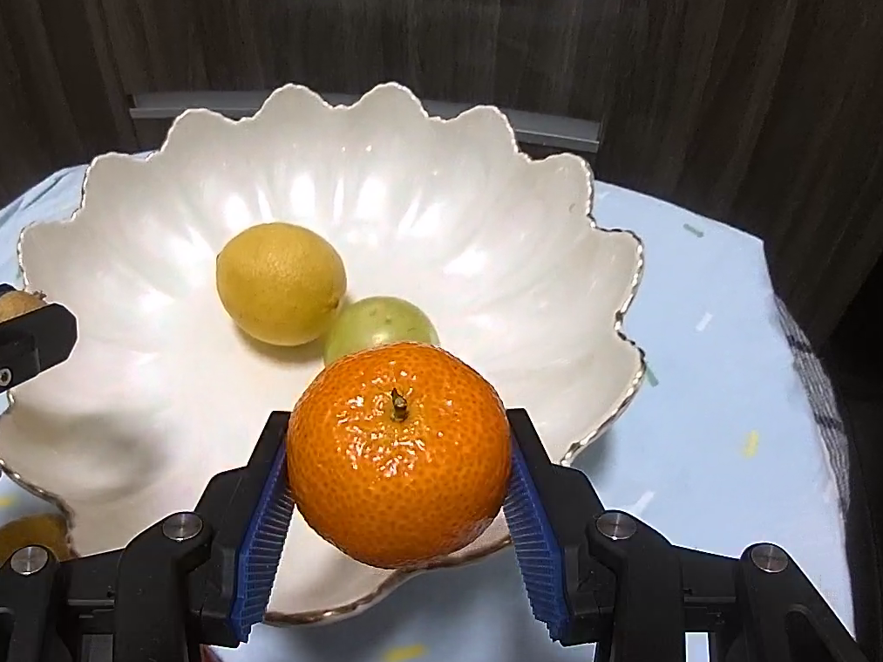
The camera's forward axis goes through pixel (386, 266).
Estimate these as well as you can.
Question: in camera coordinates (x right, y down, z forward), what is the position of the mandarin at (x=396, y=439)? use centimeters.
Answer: (0.0, 2.7, 9.0)

